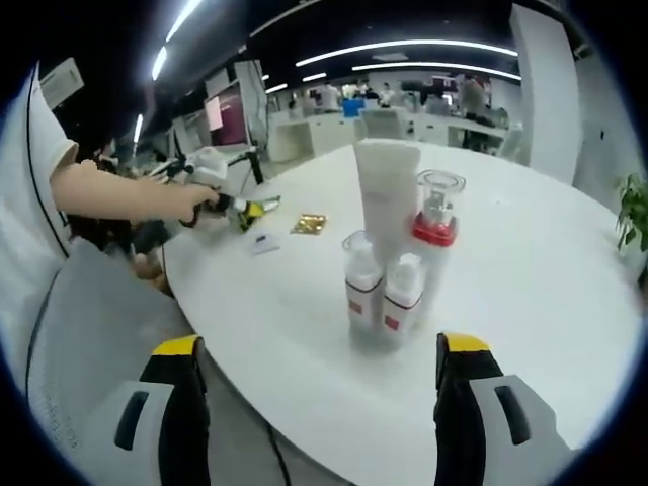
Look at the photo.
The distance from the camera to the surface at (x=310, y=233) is 416 mm.
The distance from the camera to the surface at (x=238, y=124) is 593 mm.
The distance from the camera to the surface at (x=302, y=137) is 3222 mm.
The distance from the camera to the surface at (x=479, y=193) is 447 mm.
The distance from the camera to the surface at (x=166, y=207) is 292 mm.
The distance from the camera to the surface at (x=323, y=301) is 280 mm.
